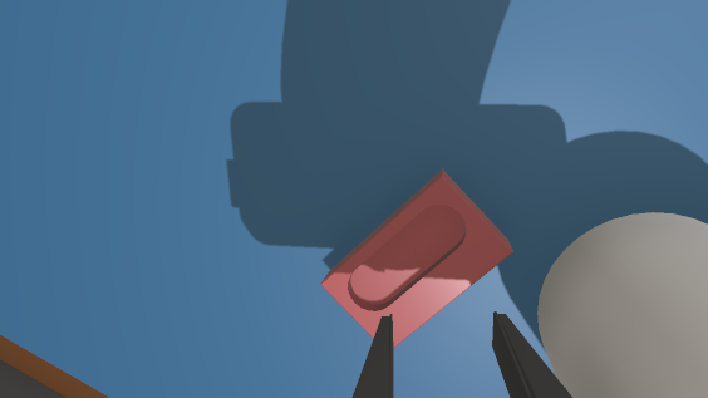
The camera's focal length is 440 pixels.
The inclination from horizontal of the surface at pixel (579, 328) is 90 degrees.
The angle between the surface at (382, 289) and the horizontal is 0 degrees.
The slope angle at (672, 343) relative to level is 90 degrees.
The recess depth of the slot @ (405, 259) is 0.6 cm.
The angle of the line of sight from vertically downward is 17 degrees.
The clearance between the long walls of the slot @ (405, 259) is 2.0 cm.
